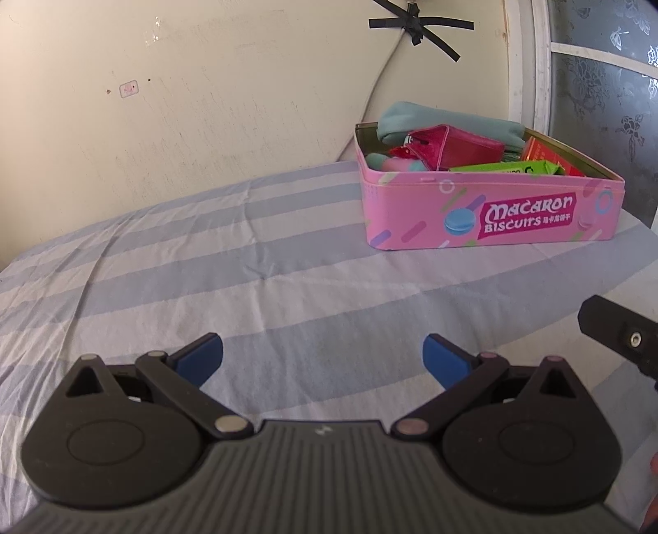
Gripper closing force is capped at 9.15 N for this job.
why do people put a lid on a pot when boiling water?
A lid traps heat and steam, so the water boils faster and uses less energy.
Compare the depth of the surface at (492, 442) and the magenta wallet @ (457, 150); which is closer to the camera?
The surface at (492, 442)
Would you say the green packet @ (506, 169) sits under 300 mm away from the camera? (Y/N)
Y
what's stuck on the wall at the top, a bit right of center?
It's several strips of black tape crossed over each other, holding a cable to the wall.
Find the distance between the surface at (130, 324) and the camera. (in millimeters)
Around 219 mm
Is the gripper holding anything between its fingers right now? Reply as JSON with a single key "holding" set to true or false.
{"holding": false}
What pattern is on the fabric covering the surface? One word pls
Striped
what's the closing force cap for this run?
9.15 N
